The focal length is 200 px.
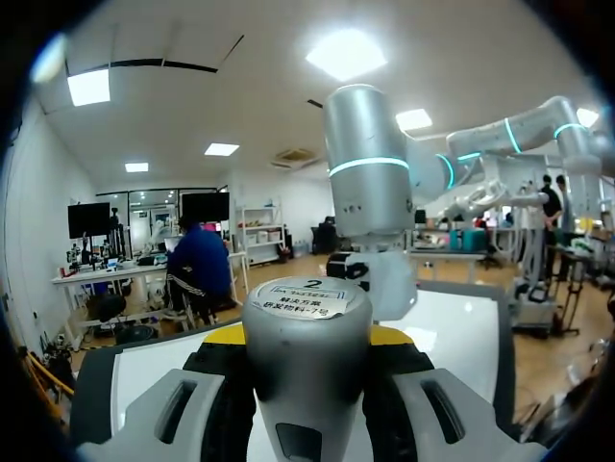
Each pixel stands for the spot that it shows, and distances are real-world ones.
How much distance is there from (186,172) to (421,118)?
5440 millimetres

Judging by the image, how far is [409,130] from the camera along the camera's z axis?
3.093 metres

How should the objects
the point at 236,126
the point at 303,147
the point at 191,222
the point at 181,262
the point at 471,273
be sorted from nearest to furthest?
the point at 471,273 → the point at 181,262 → the point at 191,222 → the point at 236,126 → the point at 303,147

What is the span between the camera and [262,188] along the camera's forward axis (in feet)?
17.023

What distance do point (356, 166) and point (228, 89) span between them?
254.6cm

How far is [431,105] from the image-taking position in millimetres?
2121

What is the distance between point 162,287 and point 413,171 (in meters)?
3.578

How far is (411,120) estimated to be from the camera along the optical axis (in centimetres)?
263.3

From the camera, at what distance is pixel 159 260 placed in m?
1.578

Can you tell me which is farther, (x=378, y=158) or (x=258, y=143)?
(x=258, y=143)

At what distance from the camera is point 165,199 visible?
14.876 feet

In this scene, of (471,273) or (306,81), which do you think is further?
(306,81)

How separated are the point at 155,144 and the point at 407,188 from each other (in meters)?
4.142

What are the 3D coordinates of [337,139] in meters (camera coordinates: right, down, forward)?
(0.028, -0.111, 0.208)

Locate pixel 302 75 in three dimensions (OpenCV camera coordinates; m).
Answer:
(-0.115, -1.813, 1.732)

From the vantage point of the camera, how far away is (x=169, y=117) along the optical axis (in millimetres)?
1996

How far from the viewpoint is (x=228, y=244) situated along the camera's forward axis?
7.036ft

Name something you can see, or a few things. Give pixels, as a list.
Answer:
- probe (307,326)
